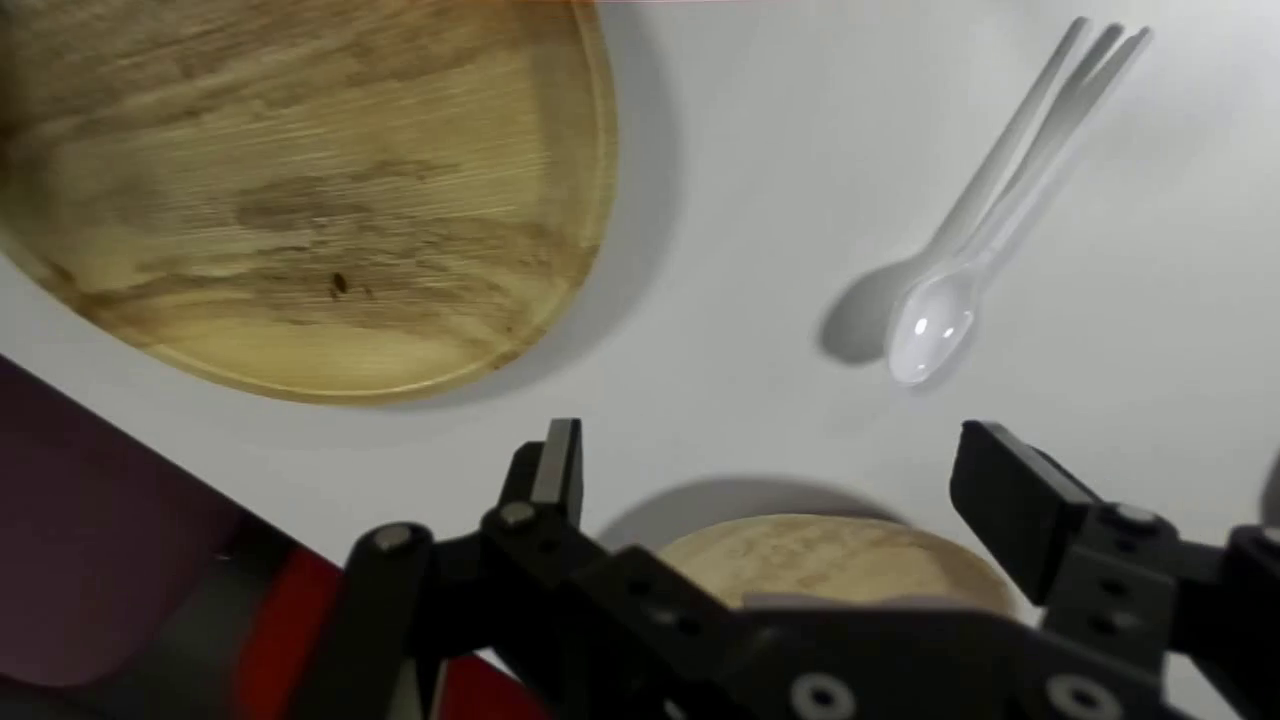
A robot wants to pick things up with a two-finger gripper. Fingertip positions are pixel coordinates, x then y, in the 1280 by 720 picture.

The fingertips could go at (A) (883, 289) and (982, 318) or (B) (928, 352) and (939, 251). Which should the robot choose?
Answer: A

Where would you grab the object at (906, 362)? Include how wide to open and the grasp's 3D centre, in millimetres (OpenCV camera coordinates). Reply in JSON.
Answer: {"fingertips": [[862, 309], [978, 339]], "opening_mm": 63, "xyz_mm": [140, -17, 328]}

